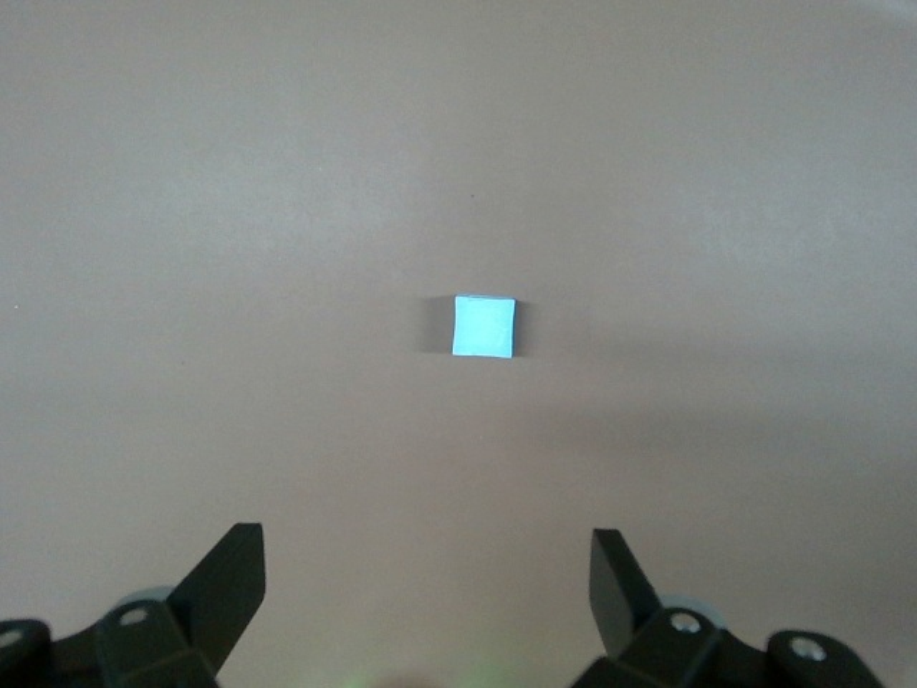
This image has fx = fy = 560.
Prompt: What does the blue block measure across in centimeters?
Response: 5.6 cm

